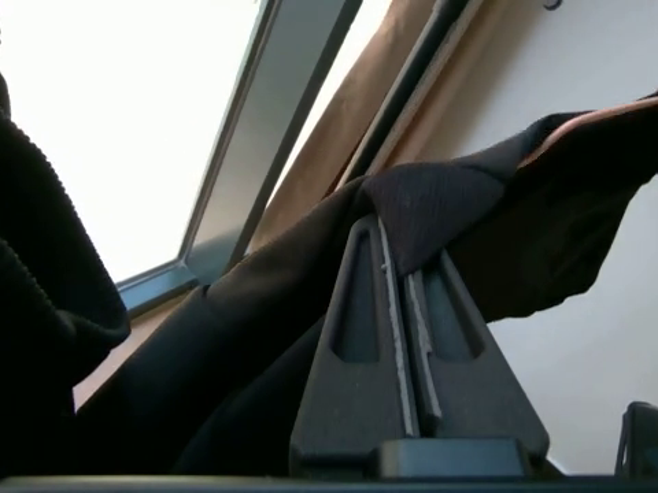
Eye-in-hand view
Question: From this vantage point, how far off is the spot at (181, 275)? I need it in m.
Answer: 1.421 m

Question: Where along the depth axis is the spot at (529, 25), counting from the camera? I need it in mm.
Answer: 1075 mm

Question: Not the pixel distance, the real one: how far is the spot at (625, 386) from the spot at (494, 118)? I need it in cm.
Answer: 85.2 cm

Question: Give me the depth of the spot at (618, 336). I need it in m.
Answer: 1.168 m

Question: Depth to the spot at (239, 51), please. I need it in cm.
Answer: 97.6 cm

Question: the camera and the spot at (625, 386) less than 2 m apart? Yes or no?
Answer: Yes

